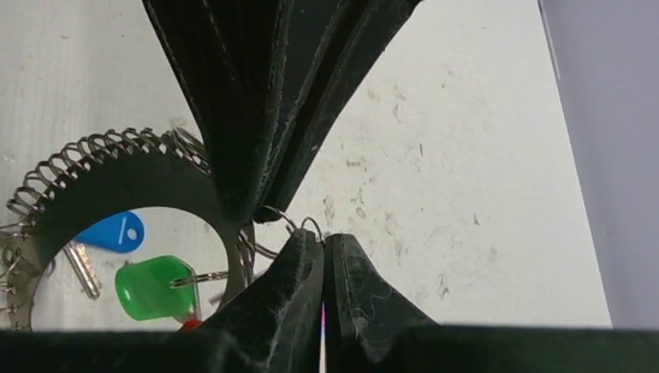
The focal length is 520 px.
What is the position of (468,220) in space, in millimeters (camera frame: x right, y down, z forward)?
(131, 32, 492)

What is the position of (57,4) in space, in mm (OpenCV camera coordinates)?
(-146, -98, 278)

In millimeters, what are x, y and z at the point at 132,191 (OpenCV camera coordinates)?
(-69, 2, 184)

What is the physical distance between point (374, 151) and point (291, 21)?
12.41 inches

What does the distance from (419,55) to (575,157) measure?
0.369 m

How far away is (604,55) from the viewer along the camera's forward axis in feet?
2.456

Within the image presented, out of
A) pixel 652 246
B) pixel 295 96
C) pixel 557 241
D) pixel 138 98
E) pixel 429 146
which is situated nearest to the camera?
pixel 295 96

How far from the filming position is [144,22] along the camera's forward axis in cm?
31.2

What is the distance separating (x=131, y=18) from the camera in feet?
1.008

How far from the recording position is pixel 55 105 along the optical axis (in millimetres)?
263

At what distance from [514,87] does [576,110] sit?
7.10 inches

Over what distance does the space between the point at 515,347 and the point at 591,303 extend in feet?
2.223

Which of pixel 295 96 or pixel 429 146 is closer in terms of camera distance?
pixel 295 96

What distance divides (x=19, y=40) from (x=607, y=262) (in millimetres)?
707

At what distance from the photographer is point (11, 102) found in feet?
0.817

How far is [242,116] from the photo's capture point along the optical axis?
138 millimetres

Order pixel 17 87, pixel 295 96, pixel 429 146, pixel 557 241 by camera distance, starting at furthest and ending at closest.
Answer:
1. pixel 557 241
2. pixel 429 146
3. pixel 17 87
4. pixel 295 96

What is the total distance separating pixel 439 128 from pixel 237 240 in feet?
1.221

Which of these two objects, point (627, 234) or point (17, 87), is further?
point (627, 234)

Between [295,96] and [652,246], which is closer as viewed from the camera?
[295,96]

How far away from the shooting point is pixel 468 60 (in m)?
0.587

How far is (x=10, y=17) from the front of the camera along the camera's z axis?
10.22 inches

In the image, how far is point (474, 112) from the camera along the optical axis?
0.562 m
